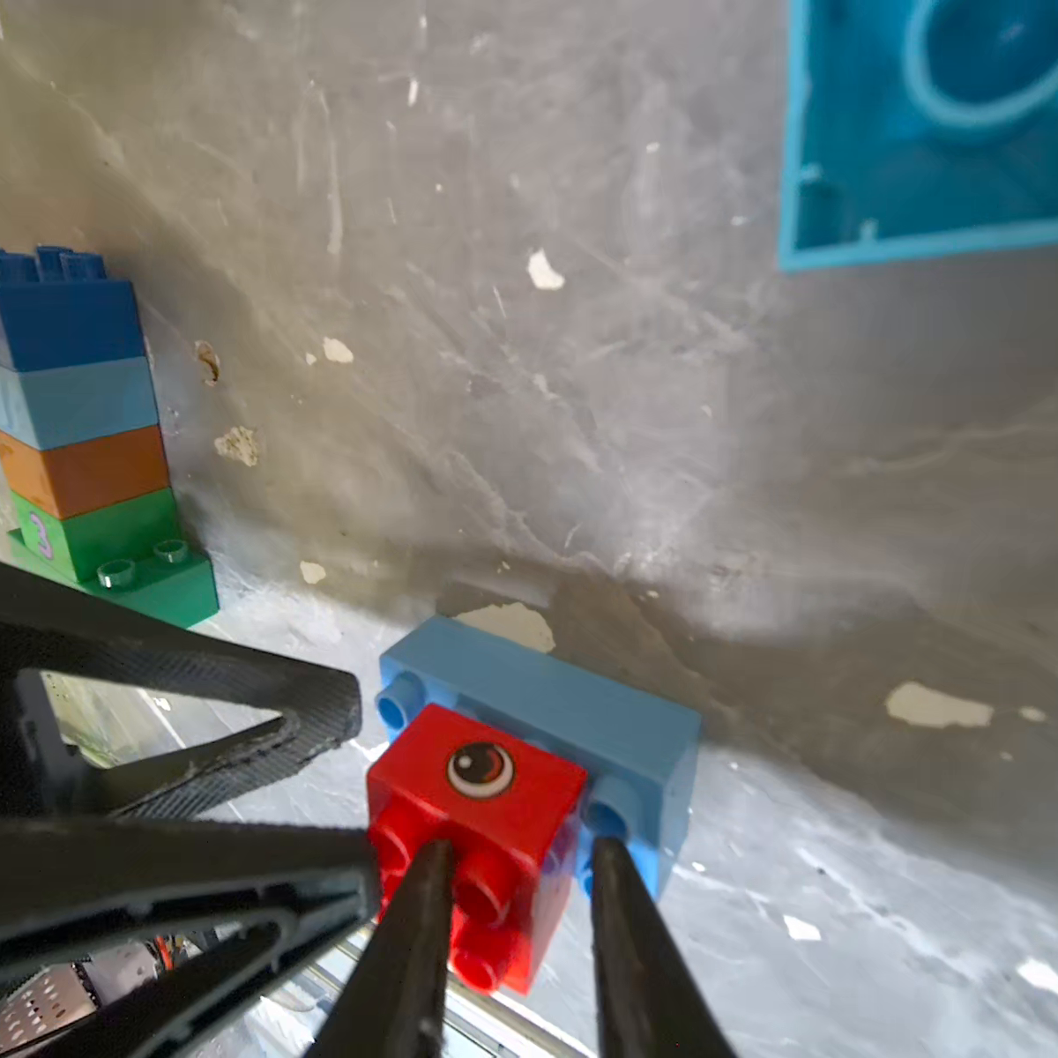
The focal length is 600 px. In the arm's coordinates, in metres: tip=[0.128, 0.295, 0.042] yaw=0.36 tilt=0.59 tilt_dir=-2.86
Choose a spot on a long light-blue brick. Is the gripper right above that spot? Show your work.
Long light-blue brick: at (561, 696)
Where the gripper would land: (513, 871)
Gap right in the image: about -0.006 m (measured parallel to the ground, though from here the point appears right of the landing spot)
Gap up in the image: about 0.013 m
Image right, in the arm's axes = (cos(yaw), sin(yaw)) = (cos(0.36), sin(0.36)) = (0.936, 0.352)
Image up, in the arm's axes = (-sin(yaw), cos(yaw)) = (-0.352, 0.936)
Move = gap right * image right + gap up * image up = -0.006 * (0.936, 0.352) + 0.013 * (-0.352, 0.936) = (-0.010, 0.010) m
Goal = tip + move = (0.128, 0.295) + (-0.010, 0.010) = (0.118, 0.305) m
Distance to move = sqrt((-0.010)^2 + 0.010^2) = 0.014 m
Lined up (within 0.02 m)? 0.014 < 0.02, so yes
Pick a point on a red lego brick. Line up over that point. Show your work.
Red lego brick: at (468, 778)
Where the gripper would land: (513, 871)
Gap right in the image: about -0.009 m
Gap up in the image: about 0.013 m
Image right, in the arm's axes = (cos(yaw), sin(yaw)) = (cos(0.36), sin(0.36)) = (0.936, 0.352)
Image up, in the arm's axes = (-sin(yaw), cos(yaw)) = (-0.352, 0.936)
Move = gap right * image right + gap up * image up = -0.009 * (0.936, 0.352) + 0.013 * (-0.352, 0.936) = (-0.013, 0.009) m
Goal = tip + move = (0.128, 0.295) + (-0.013, 0.009) = (0.115, 0.304) m
Distance to move = sqrt((-0.013)^2 + 0.009^2) = 0.016 m
Lined up before the move (within 0.02 m)? 0.016 < 0.02, so yes
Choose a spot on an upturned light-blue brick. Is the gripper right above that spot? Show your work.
Upturned light-blue brick: at (1018, 119)
Where the gripper would land: (513, 871)
Gap right in the image: about 0.039 m
Gap up in the image: about 0.094 m
Image right, in the arm's axes = (cos(yaw), sin(yaw)) = (cos(0.36), sin(0.36)) = (0.936, 0.352)
Image up, in the arm's axes = (-sin(yaw), cos(yaw)) = (-0.352, 0.936)
Move = gap right * image right + gap up * image up = 0.039 * (0.936, 0.352) + 0.094 * (-0.352, 0.936) = (0.003, 0.102) m
Goal = tip + move = (0.128, 0.295) + (0.003, 0.102) = (0.131, 0.397) m
Distance to move = sqrt(0.003^2 + 0.102^2) = 0.102 m
Lined up (within 0.02 m)? 0.102 >= 0.02, so no
